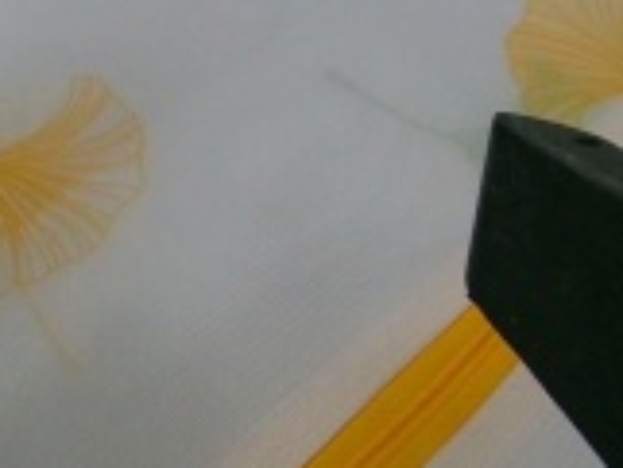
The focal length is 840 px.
Prompt: What's the depth of the point at (48, 29) in this frame in cm? Round it. Answer in a sentence.
Response: The point at (48, 29) has a depth from the camera of 18 cm.

Prompt: How far into the scene is the point at (408, 234), counting from the camera in cm? Round it. Answer in a sentence.
Response: Measured from the camera, the point at (408, 234) is 16 cm away.

Prompt: Report the depth value at the point at (555, 330). (Unit: cm) Round it. Answer in a sentence.
Response: The point at (555, 330) appears at a camera distance of 10 cm.

Prompt: What's farther from the viewpoint: the point at (118, 276) or the point at (570, 152)? Answer in a sentence.
Response: Of the two, the point at (118, 276) and the point at (570, 152), the farther is the point at (118, 276).

Prompt: how far the point at (110, 79) from the point at (222, 137)
(Unit: cm) Round it. Answer in a sentence.
Response: Measured point to point, the point at (110, 79) and the point at (222, 137) are 3 cm apart.

Prompt: How much distance separates the camera from the point at (222, 137) in cm? Round it. Answer in a sentence.
Response: The camera depth at the point at (222, 137) is 17 cm.

Prompt: What's the spatial distance between the point at (570, 152) and the point at (555, 330) in cm? Round it. Answer in a sentence.
Response: The distance separating the point at (570, 152) and the point at (555, 330) is roughly 2 cm.

Prompt: What's the distance between the point at (48, 29) and the point at (118, 276) in cm? Round it. Answer in a sentence.
Response: The distance separating the point at (48, 29) and the point at (118, 276) is roughly 6 cm.

